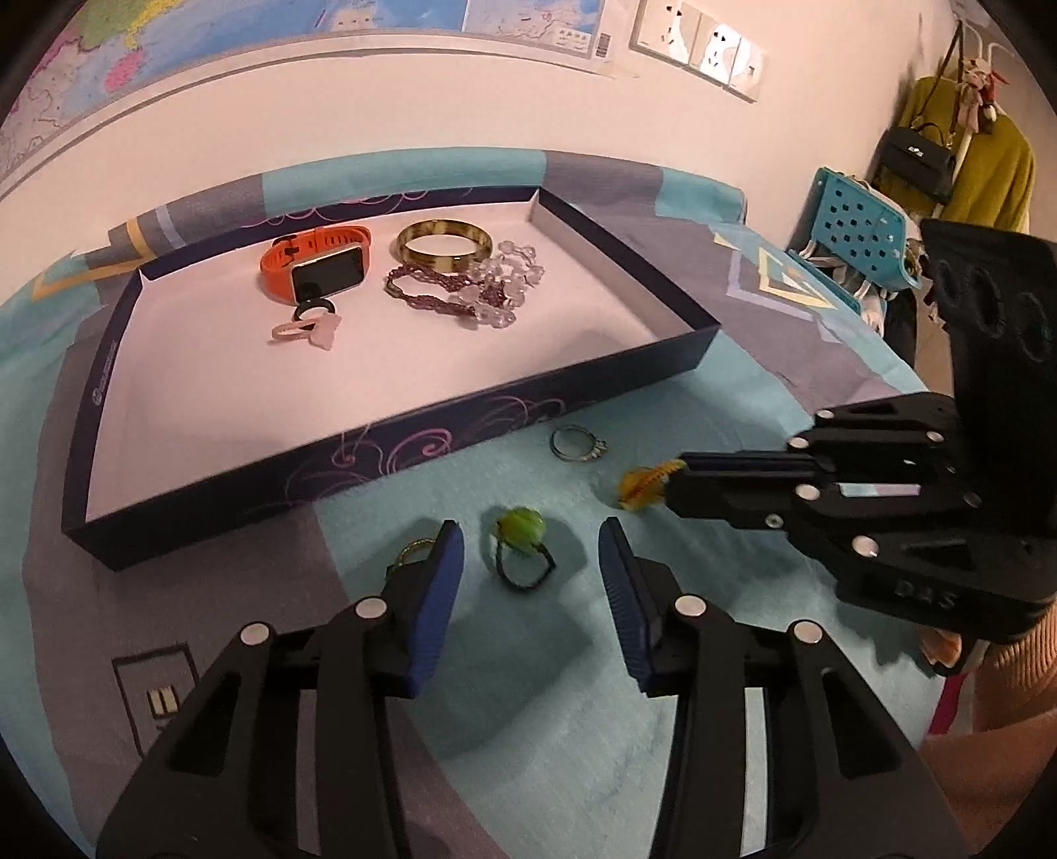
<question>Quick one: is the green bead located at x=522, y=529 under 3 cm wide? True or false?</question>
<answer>true</answer>
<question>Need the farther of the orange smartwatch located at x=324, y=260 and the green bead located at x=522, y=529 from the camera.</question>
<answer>the orange smartwatch</answer>
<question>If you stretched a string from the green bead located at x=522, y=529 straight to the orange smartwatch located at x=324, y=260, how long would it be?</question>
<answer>approximately 0.16 m</answer>
